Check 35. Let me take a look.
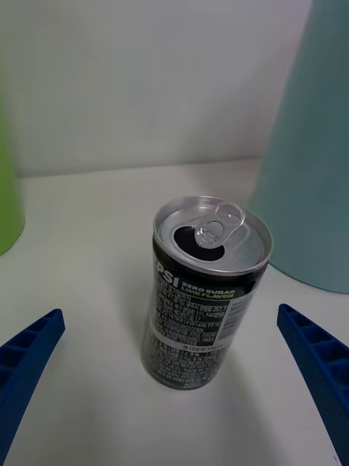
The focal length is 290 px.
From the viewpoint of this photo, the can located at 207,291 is 11.1 centimeters away.
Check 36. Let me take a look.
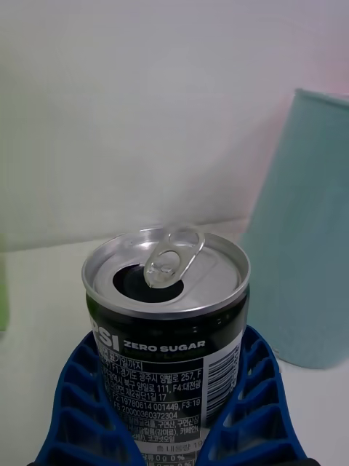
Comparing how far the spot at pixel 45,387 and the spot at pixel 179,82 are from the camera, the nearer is the spot at pixel 45,387.
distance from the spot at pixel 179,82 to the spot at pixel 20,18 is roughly 15.9 centimeters
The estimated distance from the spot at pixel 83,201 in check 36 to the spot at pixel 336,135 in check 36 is 26.8 centimeters.
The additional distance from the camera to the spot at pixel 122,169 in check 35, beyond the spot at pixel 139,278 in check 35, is 14.3 centimeters.
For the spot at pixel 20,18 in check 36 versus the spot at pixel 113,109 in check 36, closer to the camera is the spot at pixel 20,18 in check 36.
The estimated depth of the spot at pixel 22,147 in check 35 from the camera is 31.5 centimeters.
